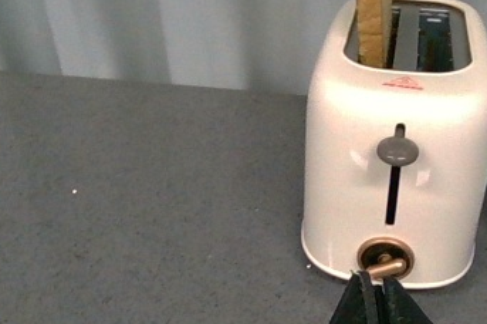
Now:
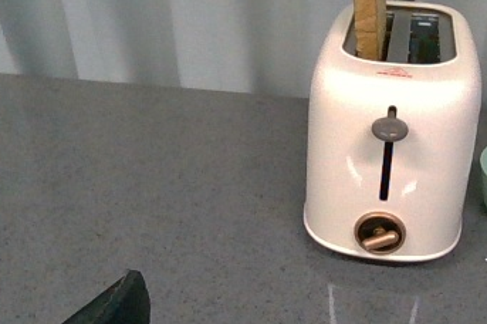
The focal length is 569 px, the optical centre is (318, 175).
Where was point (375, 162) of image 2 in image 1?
[381, 184]
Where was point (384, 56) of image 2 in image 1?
[389, 59]
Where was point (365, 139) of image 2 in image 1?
[370, 160]
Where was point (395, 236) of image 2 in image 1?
[402, 264]
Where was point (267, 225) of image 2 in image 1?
[262, 243]
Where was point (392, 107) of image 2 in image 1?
[400, 125]
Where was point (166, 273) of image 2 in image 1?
[151, 302]
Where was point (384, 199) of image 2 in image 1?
[390, 224]
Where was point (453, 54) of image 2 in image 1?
[467, 60]
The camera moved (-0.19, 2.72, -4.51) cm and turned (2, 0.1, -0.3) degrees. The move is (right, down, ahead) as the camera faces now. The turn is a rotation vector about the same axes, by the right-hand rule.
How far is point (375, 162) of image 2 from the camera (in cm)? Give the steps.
In image 1: (381, 184)
Lens distortion: small
With the camera's turn undone = (381, 184) rotated by (-2, -0.1, 0.3) degrees = (380, 204)
Disparity in y = 204 - 162 = 42 px
Pixels from centre = 204 - 175 = 29 px
Depth = (focal length * move down - pixels from centre * move ahead) / disparity = (569 * 2.72 - 29 * (-4.51)) / 42 = (1547.68 - (-130.79)) / 42 = 1678.47 / 42 = 40.0 cm
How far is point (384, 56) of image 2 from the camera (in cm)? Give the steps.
In image 1: (389, 59)
Lens distortion: small
With the camera's turn undone = (389, 59) rotated by (-2, -0.1, 0.3) degrees = (388, 80)
Disparity in y = 80 - 56 = 24 px
Pixels from centre = 80 - 175 = -95 px
Depth = (focal length * move down - pixels from centre * move ahead) / disparity = (569 * 2.72 - (-95) * (-4.51)) / 24 = (1547.68 - 428.45) / 24 = 1119.23 / 24 = 46.6 cm
